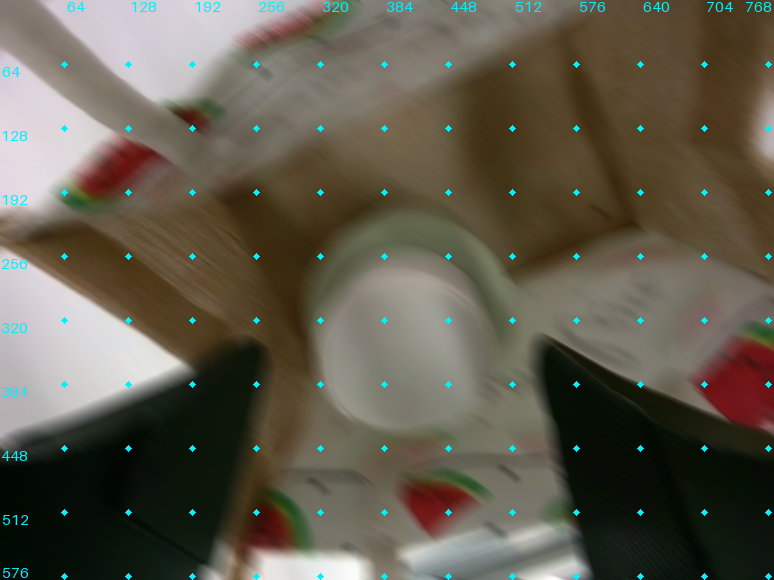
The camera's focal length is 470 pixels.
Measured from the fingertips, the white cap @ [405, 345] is 3 centimetres away.
